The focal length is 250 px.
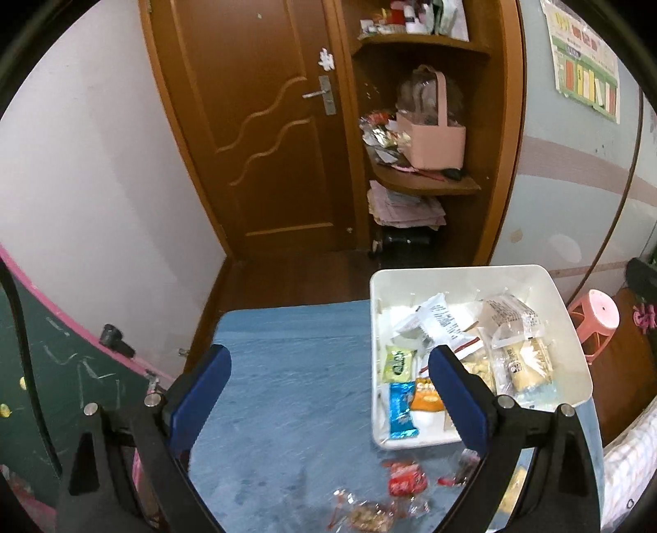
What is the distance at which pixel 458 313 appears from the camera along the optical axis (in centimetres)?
38.6

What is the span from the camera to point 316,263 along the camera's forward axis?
149.7 cm

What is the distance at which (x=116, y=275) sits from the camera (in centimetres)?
69.2

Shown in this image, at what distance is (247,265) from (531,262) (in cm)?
154.3

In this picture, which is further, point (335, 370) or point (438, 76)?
point (438, 76)

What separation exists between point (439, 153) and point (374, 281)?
0.53m

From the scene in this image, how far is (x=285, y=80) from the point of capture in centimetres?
84.2

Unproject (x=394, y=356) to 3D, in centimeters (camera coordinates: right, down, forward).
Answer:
(9.7, 11.2, 34.2)

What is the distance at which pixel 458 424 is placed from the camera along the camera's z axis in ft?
0.24

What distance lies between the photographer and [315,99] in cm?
90.8

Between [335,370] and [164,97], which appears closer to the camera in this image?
[335,370]

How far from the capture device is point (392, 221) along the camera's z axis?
0.92 meters

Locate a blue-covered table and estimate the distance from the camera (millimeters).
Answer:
(288, 369), 370 millimeters

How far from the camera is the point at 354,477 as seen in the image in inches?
9.66

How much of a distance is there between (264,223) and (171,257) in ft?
1.89

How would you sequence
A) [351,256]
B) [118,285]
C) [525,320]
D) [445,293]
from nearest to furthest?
1. [525,320]
2. [445,293]
3. [118,285]
4. [351,256]

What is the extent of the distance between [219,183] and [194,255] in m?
0.41

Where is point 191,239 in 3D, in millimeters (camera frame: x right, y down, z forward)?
(-716, -207, 1197)

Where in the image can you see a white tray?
(559, 333)
